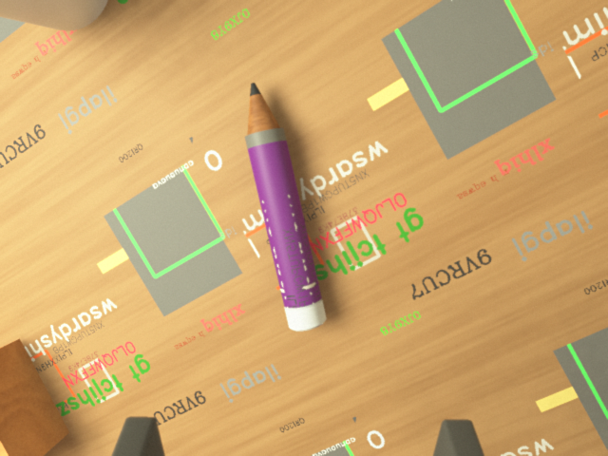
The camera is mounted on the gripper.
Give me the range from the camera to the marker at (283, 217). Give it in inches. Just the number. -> 7.9
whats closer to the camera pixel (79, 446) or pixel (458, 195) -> pixel (458, 195)
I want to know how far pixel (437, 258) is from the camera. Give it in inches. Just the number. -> 8.3
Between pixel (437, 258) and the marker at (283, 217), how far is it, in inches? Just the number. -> 3.0
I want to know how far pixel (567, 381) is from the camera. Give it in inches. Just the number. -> 8.3
